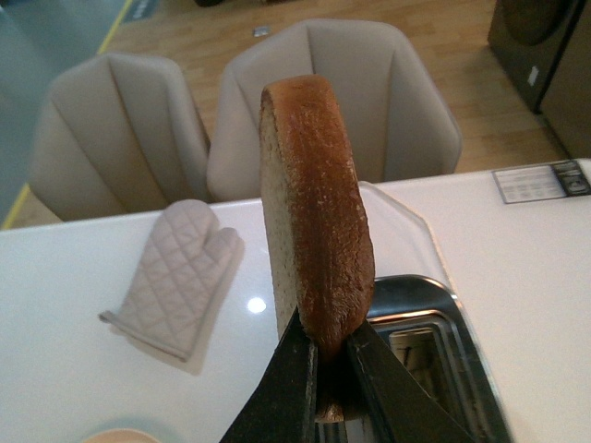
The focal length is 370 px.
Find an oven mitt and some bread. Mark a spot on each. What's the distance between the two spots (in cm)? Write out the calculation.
Oven mitt: at (175, 276), depth ≈ 58.9 cm
Bread: at (319, 203), depth ≈ 8.4 cm
Gap in the image plane ≈ 21.5 cm
Depth gap = 58.9 − 8.4 = 50.5 cm
Straight-line distance = √(gap in the image plane² + depth gap²) = √(21.5² + 50.5²) = 54.9 cm
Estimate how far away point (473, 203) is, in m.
0.598
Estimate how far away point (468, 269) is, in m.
0.535
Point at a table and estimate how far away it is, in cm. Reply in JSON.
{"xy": [517, 259], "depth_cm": 53.2}
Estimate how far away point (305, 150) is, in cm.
9.0
